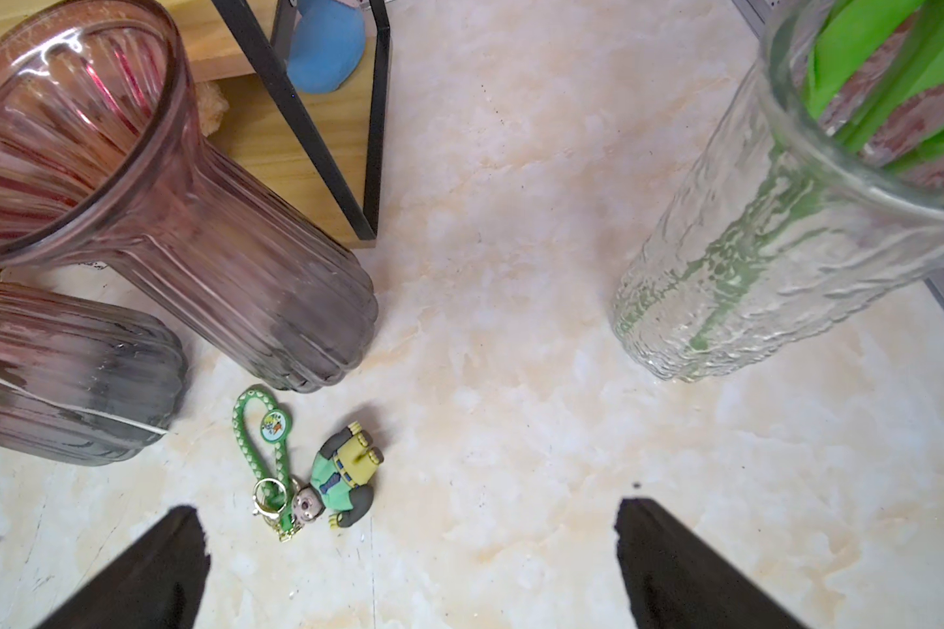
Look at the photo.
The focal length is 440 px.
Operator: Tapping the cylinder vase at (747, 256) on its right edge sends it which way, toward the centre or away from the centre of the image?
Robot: toward the centre
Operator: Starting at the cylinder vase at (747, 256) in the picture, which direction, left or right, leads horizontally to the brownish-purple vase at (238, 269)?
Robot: left
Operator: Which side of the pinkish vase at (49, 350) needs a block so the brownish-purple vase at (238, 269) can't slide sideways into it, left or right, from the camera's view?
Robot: right
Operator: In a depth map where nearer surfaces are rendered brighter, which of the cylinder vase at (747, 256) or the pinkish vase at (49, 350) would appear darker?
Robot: the pinkish vase
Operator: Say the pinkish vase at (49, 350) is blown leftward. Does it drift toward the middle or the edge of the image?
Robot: the edge
